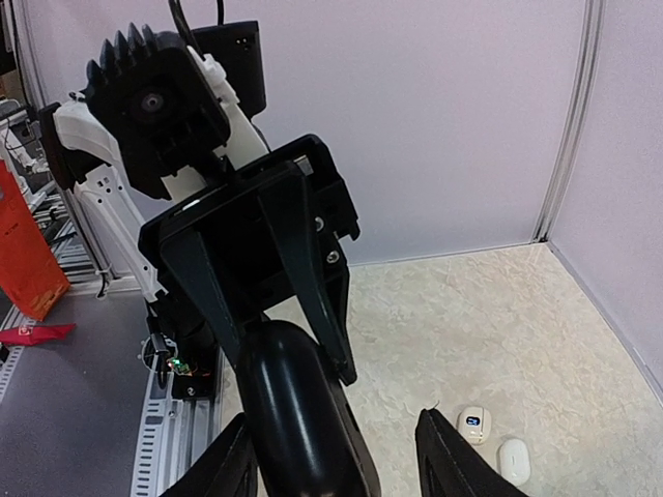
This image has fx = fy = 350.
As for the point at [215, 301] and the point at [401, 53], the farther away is the point at [401, 53].
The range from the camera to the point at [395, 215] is 699 mm.
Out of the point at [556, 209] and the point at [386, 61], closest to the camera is the point at [386, 61].
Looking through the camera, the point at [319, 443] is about 74 mm away.
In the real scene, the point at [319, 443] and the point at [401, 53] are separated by 571 mm, point to point.
